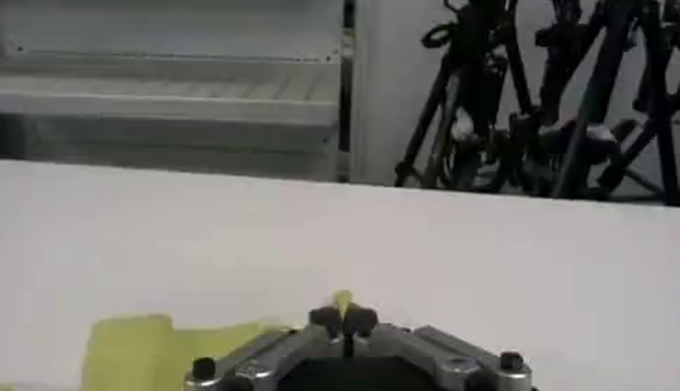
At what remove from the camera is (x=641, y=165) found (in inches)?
47.15

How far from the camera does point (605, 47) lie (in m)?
0.90

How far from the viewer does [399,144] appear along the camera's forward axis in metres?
1.33

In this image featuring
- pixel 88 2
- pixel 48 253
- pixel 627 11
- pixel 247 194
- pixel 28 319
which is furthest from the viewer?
pixel 88 2

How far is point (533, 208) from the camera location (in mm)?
343

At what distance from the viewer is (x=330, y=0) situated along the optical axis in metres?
1.09

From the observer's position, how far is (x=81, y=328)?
0.22m

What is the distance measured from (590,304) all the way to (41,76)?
1118 mm

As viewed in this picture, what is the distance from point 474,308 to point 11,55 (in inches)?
54.49

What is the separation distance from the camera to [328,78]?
1.02 meters

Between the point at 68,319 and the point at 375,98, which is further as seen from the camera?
the point at 375,98

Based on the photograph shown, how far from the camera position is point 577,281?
260 millimetres

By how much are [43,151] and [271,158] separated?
0.64 meters

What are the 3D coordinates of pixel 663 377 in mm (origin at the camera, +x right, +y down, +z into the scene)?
(139, 78, 197)

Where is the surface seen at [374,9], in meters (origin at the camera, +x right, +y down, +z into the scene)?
(0.087, -0.470, 1.210)

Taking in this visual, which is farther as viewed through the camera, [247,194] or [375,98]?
[375,98]

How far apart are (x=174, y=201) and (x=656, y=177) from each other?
1.26m

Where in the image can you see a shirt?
(343,299)
